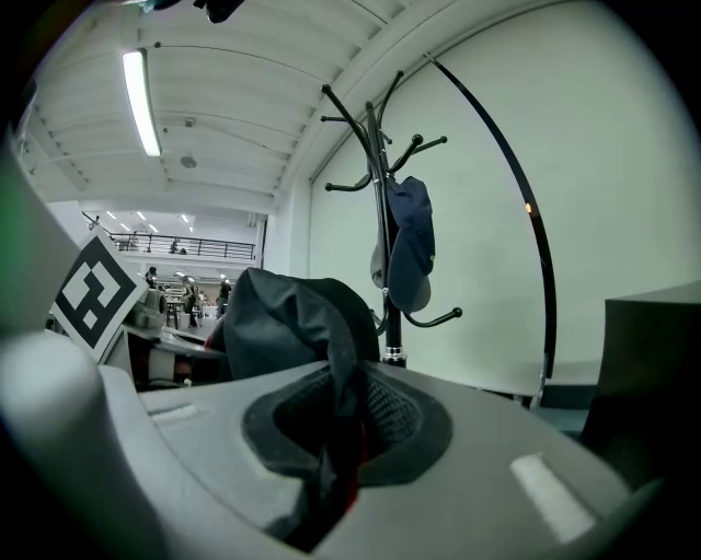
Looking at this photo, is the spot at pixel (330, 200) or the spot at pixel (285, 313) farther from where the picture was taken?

the spot at pixel (330, 200)

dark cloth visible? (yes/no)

yes

